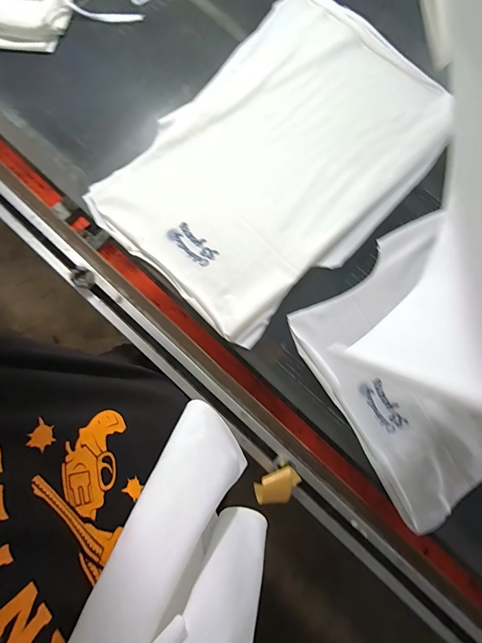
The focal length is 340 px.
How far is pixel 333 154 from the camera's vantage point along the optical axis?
0.74 m

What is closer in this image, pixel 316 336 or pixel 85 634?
pixel 85 634

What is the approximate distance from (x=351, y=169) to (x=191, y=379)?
0.56 metres

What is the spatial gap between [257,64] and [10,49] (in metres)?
0.55

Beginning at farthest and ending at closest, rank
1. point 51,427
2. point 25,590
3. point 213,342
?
point 213,342
point 51,427
point 25,590

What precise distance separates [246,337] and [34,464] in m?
0.47

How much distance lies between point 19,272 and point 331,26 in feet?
4.80

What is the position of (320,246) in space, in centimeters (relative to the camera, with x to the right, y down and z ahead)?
(16.4, -15.8, 70.1)

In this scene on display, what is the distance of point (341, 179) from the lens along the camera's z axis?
72.9cm

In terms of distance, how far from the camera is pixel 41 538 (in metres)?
0.21

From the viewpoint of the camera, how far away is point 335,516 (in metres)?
0.66

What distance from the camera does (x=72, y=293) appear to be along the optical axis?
1.49 m

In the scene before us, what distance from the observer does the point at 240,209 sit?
70.0 centimetres

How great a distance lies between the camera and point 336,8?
78.9cm

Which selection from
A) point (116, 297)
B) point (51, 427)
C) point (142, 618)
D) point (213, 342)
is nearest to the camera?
point (142, 618)

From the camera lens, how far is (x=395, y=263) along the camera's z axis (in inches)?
28.12

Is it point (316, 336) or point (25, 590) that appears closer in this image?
point (25, 590)

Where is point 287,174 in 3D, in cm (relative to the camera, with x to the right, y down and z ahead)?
(10.0, -32.0, 72.4)

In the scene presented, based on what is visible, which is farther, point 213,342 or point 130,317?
point 213,342

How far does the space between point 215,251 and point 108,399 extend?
0.43 metres

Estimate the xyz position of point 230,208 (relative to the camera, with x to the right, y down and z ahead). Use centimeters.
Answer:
(-2.3, -23.9, 70.1)

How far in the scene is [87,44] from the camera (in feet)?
2.41

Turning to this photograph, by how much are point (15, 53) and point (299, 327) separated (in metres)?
0.87
